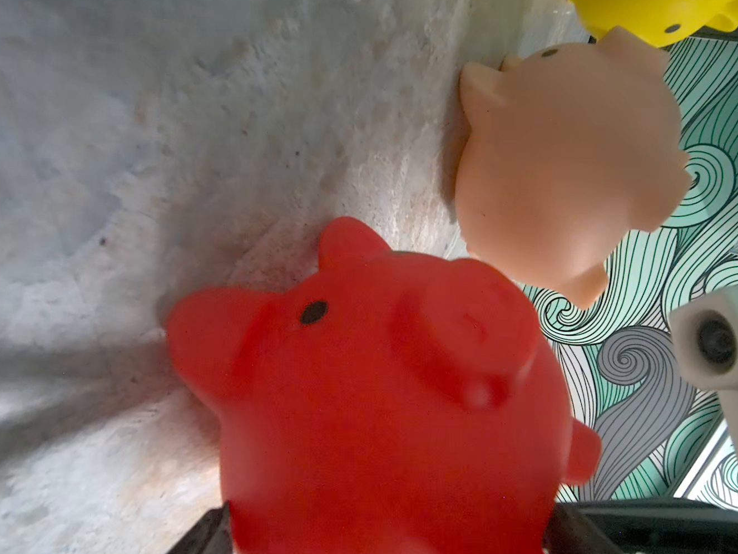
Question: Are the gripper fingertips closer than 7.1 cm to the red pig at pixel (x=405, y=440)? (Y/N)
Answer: Y

